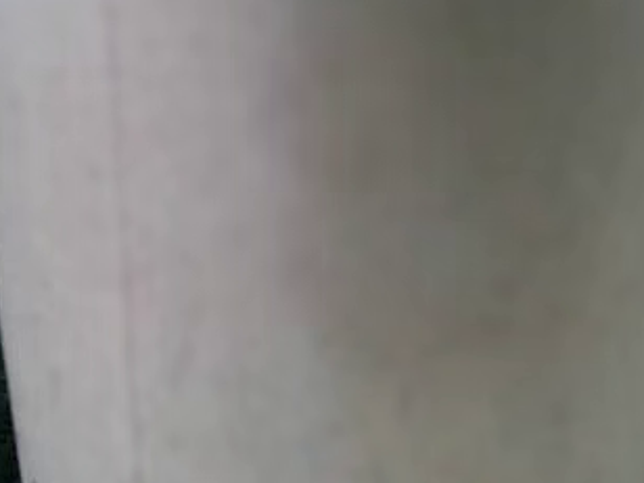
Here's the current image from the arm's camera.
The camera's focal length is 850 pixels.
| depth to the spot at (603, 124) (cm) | 4.9 |
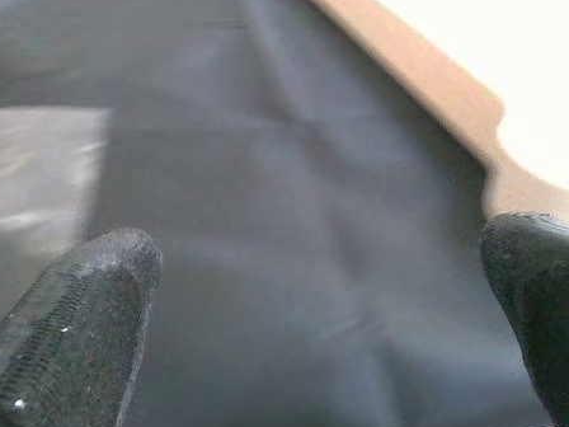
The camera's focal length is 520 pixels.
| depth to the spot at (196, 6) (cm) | 36.4 |
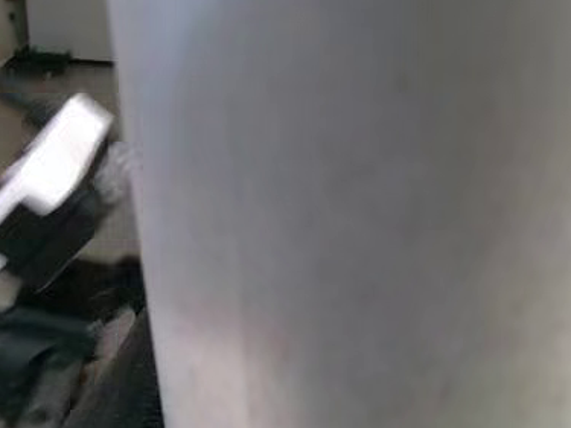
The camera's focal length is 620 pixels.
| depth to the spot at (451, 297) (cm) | 4.7 |
